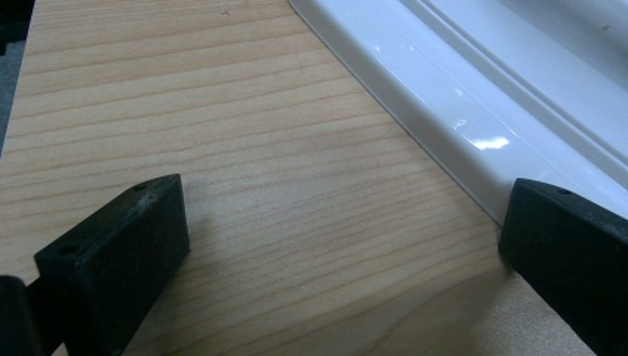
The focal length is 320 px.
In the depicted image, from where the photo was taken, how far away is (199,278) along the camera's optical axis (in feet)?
0.31

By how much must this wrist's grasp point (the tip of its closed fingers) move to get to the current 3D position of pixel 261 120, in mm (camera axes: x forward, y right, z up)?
(3, -29, 28)

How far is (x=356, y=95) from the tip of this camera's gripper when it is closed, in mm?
40

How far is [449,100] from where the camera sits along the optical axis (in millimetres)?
111

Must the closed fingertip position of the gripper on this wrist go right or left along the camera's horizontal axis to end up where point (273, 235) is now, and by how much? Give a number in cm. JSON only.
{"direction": "left", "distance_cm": 2.2}

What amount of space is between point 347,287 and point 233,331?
34 millimetres

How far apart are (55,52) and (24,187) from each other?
61mm

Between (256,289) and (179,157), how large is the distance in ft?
0.17

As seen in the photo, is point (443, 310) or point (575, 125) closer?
point (443, 310)

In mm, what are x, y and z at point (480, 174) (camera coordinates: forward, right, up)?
(101, 52, 1)

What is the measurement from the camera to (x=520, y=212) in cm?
7.7

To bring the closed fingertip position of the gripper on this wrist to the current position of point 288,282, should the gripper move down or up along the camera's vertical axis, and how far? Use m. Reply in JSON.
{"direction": "down", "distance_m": 0.023}

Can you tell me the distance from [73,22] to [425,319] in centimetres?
17.9

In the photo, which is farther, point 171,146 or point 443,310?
point 171,146

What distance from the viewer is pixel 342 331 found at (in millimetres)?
88

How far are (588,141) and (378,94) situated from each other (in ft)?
0.24

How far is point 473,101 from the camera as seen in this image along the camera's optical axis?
112 mm

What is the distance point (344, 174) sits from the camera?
4.24 inches

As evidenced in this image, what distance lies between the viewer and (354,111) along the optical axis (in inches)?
4.65

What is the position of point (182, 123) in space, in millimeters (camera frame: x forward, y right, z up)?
(116, -48, 20)

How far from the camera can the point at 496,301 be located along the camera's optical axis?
0.297ft

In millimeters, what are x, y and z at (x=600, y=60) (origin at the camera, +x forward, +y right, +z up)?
(128, 114, 47)

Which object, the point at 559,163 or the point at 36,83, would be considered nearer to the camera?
the point at 559,163

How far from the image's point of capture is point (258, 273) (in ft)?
0.31

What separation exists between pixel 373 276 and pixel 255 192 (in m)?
0.04
